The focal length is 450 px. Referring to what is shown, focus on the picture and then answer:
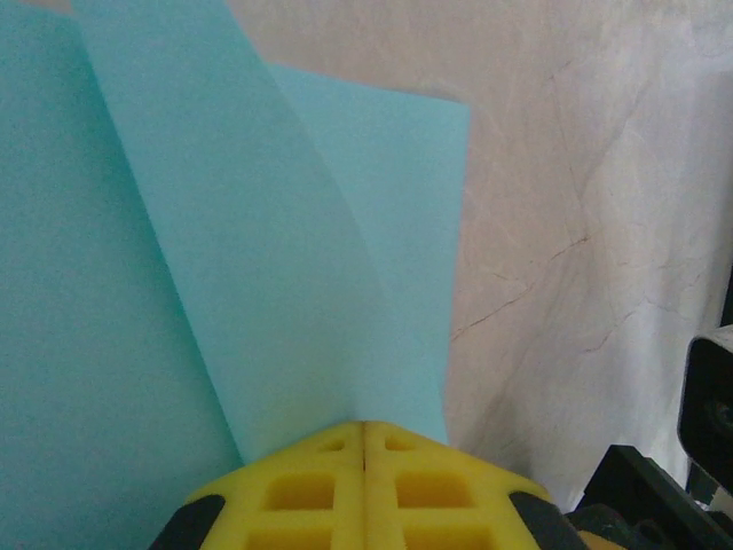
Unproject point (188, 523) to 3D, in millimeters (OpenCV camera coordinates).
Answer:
(-22, 32, 58)

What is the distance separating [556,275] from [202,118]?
12.1 cm

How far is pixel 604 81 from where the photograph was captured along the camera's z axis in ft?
0.473

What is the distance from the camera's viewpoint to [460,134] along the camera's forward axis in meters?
0.101

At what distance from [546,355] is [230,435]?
0.113m

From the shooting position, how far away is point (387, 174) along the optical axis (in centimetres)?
8.7

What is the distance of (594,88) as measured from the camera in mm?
141

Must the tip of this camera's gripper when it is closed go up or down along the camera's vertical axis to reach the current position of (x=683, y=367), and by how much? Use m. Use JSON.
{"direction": "down", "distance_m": 0.024}

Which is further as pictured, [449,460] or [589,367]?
[589,367]

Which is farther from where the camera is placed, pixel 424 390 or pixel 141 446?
pixel 424 390

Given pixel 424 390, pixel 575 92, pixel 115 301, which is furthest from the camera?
pixel 575 92

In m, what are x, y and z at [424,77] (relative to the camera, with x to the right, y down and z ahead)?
(0.013, -0.040, 0.090)

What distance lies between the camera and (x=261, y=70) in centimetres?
6.7

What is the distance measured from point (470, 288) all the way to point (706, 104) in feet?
0.666

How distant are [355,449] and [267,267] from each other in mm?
35

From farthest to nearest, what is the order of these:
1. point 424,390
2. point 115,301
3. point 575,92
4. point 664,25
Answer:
1. point 664,25
2. point 575,92
3. point 424,390
4. point 115,301

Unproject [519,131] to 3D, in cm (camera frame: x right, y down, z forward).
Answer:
(4.1, -3.8, 11.6)

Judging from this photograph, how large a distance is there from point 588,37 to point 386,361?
115 mm

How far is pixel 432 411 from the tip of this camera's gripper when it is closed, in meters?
0.023

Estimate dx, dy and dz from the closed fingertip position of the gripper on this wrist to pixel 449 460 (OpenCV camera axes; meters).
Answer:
(0.014, -0.005, -0.020)

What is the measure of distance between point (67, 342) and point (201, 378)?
0.020 metres

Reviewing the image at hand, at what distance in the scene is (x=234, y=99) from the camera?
0.064 metres

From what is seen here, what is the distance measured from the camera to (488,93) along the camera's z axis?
4.13 inches

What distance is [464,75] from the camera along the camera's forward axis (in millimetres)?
98

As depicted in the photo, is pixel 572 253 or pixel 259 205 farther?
pixel 572 253

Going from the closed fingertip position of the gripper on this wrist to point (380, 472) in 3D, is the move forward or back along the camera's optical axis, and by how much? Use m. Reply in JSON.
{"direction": "back", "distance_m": 0.024}

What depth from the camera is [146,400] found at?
0.065 metres
